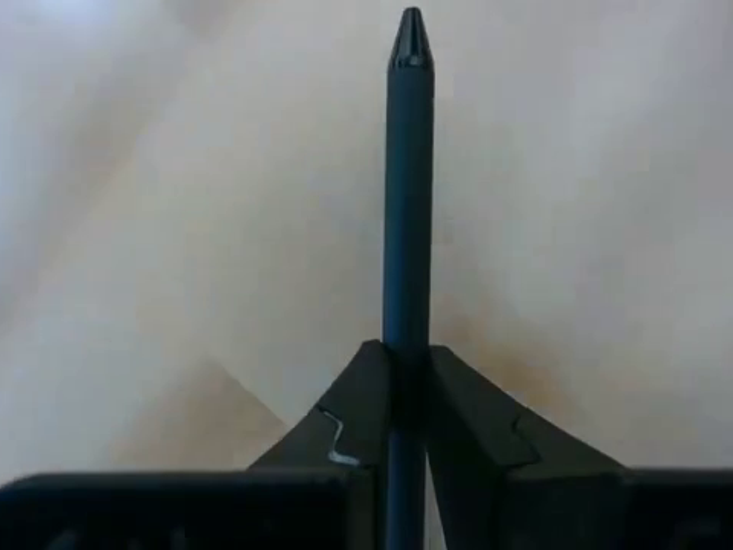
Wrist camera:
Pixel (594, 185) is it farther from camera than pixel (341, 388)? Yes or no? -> yes
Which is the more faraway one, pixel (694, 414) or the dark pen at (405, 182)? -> The farther one is pixel (694, 414).
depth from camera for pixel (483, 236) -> Depth: 4.8 inches.
